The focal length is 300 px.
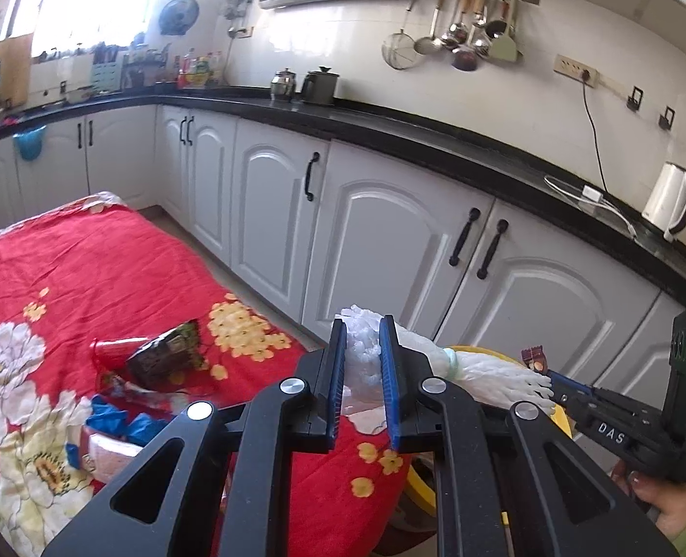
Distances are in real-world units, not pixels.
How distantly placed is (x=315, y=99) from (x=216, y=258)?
2.702ft

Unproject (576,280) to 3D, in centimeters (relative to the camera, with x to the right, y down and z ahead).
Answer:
(42.7, 1.1, 42.8)

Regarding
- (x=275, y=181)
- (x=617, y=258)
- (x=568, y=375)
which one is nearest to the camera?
(x=617, y=258)

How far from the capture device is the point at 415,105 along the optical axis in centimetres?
100.7

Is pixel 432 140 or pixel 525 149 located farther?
pixel 525 149

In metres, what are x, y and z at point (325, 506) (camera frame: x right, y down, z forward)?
(-0.015, 0.166, 0.171)

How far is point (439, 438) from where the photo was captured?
66 mm

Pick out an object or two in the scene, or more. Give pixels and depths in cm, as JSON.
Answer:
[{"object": "red flowered cloth", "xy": [117, 265], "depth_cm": 32.1}, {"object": "dark wrapper", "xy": [165, 358], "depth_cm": 20.4}]

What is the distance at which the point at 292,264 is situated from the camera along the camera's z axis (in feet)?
2.935

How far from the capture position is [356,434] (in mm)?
224

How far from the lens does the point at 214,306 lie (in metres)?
0.300

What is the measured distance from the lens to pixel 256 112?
2.428ft

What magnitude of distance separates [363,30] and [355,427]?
4.593 feet

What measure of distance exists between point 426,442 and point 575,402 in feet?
0.579

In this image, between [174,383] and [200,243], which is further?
[200,243]

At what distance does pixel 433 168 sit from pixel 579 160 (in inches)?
26.30

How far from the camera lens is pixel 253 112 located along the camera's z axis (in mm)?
749

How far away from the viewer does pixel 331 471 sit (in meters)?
0.194
